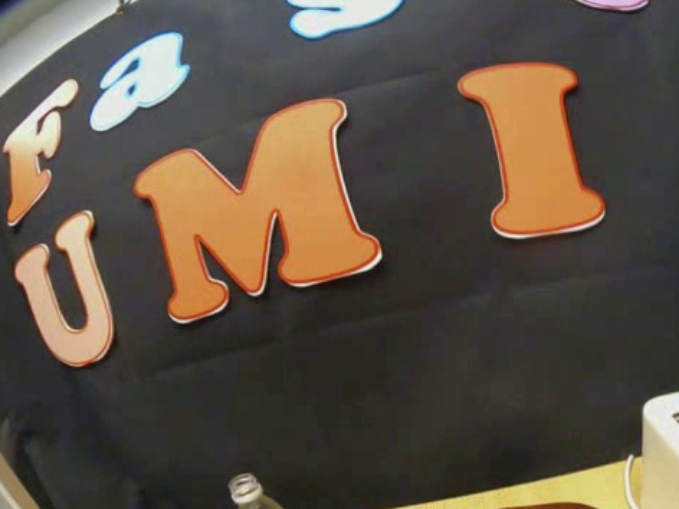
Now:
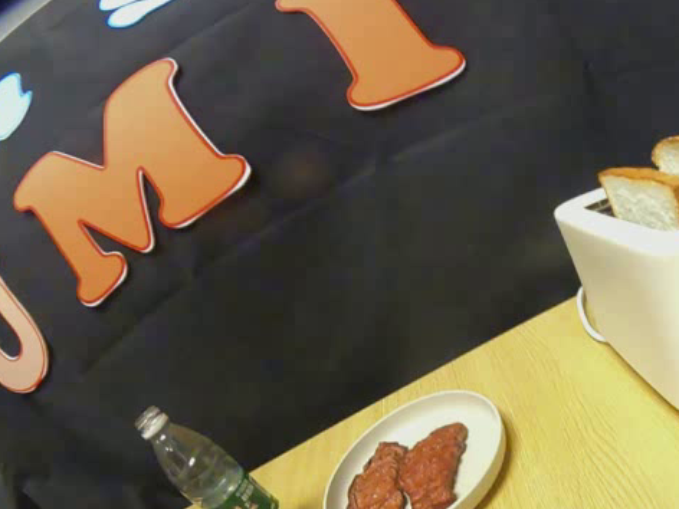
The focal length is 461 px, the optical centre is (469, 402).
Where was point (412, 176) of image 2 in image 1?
[524, 312]
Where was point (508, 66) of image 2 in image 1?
[638, 227]
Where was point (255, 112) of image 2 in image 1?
[403, 199]
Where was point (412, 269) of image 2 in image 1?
[493, 394]
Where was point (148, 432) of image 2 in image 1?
[244, 498]
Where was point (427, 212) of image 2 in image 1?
[525, 348]
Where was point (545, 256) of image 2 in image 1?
[608, 417]
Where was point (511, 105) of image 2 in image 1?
[631, 270]
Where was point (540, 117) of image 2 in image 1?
[650, 287]
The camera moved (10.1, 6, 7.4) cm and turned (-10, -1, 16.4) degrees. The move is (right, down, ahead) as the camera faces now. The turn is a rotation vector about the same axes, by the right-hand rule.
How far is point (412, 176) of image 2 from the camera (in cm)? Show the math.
In image 1: (524, 312)
Lens distortion: too large to triangulate
Depth by eye ≈ 51.1 cm
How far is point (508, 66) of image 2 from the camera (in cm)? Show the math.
In image 1: (638, 227)
Lens distortion: too large to triangulate
Depth by eye ≈ 43.0 cm
